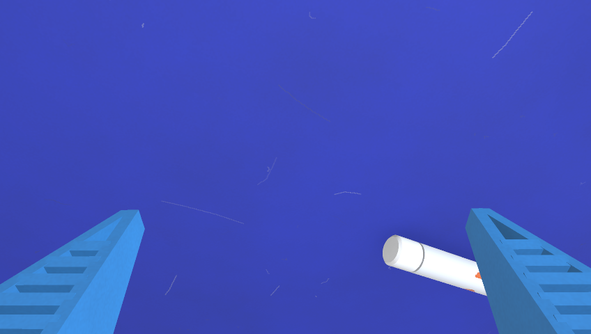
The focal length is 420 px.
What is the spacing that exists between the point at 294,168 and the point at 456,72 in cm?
6.3

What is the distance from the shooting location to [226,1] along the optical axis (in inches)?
4.54

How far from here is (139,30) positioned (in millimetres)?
119

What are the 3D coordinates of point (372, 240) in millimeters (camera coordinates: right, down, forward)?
(33, 31, 178)

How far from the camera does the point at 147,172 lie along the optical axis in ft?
0.492

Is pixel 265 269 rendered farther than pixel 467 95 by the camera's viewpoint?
Yes

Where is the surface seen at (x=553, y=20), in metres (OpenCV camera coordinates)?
(0.076, -0.043, 0.123)

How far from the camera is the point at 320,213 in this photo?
0.167 meters

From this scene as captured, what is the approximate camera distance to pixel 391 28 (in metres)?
0.122

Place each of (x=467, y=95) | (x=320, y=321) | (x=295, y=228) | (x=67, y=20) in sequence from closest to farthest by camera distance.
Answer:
(x=67, y=20)
(x=467, y=95)
(x=295, y=228)
(x=320, y=321)

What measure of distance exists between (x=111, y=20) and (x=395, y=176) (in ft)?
0.351

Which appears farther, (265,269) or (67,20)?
(265,269)

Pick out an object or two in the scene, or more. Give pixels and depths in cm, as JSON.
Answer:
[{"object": "marker", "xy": [433, 264], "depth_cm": 17.1}]

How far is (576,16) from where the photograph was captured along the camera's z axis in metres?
0.123

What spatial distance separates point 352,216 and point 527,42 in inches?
3.36

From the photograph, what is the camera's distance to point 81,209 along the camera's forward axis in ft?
0.522

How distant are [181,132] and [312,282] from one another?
96 mm

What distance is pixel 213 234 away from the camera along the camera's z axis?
0.171 meters
